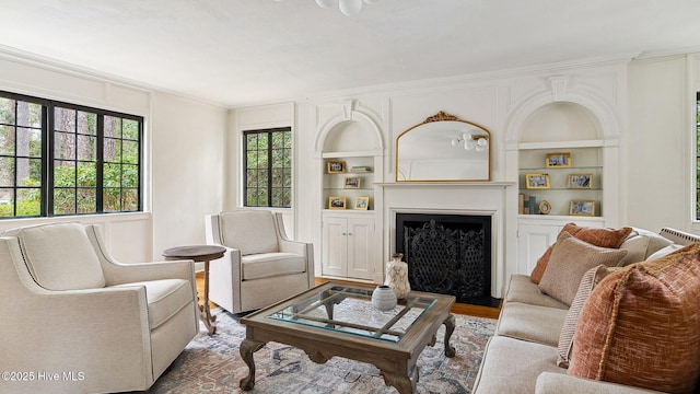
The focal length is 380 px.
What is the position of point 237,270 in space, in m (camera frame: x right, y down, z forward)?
(-0.99, 0.65, 3.35)

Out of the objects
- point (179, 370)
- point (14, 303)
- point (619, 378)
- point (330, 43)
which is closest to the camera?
point (619, 378)

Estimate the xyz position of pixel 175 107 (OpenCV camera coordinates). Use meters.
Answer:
(-2.25, -1.15, 4.91)

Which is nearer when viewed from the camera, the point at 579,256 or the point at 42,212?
the point at 579,256

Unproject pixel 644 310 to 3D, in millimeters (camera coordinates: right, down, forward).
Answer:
(769, 296, 995)

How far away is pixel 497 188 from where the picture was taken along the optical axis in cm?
402

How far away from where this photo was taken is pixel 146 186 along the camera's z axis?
15.3 ft

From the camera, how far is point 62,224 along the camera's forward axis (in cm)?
241

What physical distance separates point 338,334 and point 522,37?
109 inches

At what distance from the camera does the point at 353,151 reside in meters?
4.86

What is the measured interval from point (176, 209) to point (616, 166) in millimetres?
4972

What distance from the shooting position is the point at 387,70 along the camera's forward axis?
401cm

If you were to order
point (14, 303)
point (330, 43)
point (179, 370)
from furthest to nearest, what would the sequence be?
point (330, 43) → point (179, 370) → point (14, 303)

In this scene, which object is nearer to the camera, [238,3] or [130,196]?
[238,3]

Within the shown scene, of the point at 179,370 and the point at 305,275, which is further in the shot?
the point at 305,275

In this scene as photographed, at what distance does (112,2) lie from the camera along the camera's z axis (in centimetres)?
254

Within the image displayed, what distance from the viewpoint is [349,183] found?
5027 mm

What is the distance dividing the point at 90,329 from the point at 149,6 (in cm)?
208

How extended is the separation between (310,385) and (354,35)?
8.44 ft

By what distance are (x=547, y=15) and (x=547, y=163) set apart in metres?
1.71

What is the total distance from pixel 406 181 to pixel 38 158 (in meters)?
3.75

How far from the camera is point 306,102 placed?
5.08m

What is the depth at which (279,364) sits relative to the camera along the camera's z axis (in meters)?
2.43
